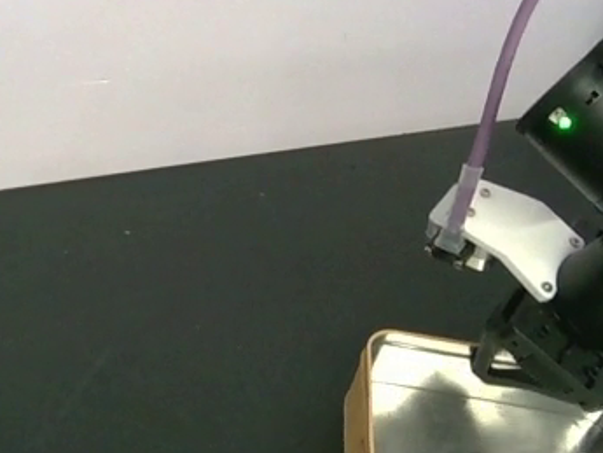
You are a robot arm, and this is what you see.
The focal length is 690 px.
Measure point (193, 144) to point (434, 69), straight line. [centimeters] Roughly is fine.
Somewhere around 28 cm.
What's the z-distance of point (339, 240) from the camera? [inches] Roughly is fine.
Roughly 24 in from the viewpoint.
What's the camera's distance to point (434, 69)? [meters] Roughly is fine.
I'd estimate 0.78 m.
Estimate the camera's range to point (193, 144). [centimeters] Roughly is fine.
It's 69 cm away.
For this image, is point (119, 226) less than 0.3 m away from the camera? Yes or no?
No.
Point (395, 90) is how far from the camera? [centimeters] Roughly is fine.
The depth is 77 cm.
